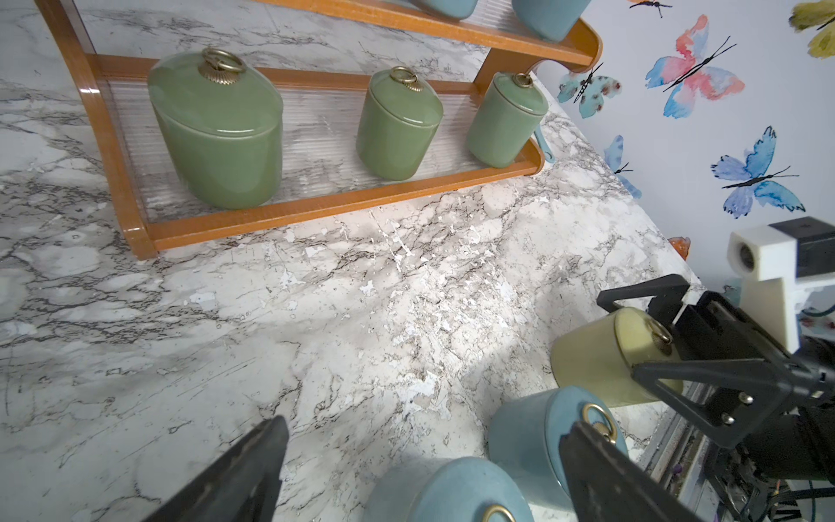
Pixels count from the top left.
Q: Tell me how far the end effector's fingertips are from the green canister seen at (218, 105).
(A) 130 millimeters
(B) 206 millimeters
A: B
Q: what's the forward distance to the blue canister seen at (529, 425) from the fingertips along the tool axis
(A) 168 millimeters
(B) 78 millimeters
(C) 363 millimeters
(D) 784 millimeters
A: B
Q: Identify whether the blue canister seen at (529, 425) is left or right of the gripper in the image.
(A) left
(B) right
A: B
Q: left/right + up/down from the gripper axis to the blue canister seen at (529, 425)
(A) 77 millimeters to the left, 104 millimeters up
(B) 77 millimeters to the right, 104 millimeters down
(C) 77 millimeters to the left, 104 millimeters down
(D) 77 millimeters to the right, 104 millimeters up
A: B
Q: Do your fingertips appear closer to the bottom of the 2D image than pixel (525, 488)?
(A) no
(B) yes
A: A
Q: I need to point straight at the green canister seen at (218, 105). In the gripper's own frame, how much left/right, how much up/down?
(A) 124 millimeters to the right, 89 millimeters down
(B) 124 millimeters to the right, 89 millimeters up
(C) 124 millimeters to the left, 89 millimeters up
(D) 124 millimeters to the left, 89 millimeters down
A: C
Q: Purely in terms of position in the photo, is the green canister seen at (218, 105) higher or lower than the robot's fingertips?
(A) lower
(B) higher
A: B
